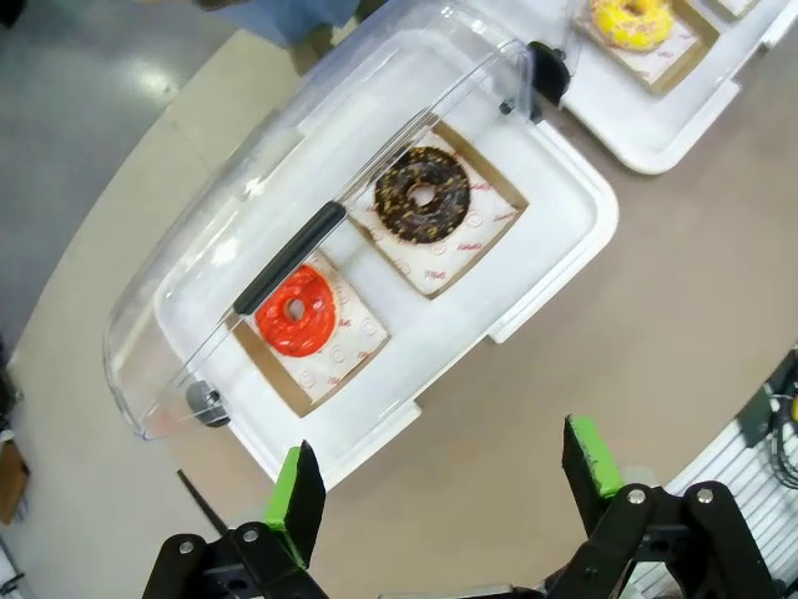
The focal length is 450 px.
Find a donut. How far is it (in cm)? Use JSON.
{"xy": [428, 169], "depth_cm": 41.4}
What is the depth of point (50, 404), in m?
1.709
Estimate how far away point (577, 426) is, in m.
0.121
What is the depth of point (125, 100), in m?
1.604
